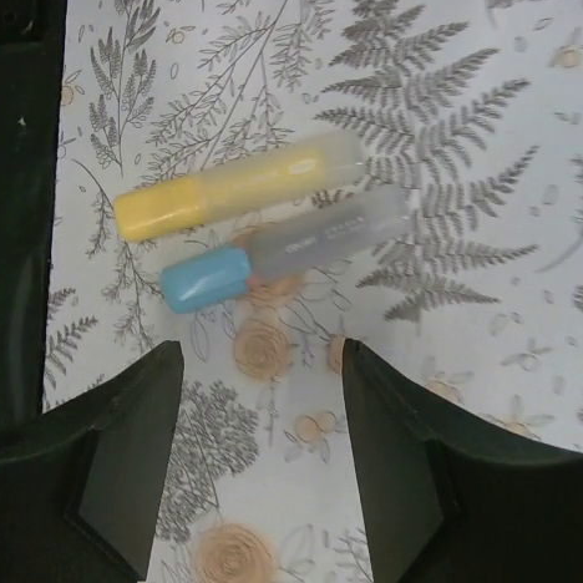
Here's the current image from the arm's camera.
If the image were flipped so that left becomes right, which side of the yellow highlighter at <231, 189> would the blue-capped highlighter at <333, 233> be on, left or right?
left
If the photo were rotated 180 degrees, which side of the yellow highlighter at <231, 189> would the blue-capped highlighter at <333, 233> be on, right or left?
left
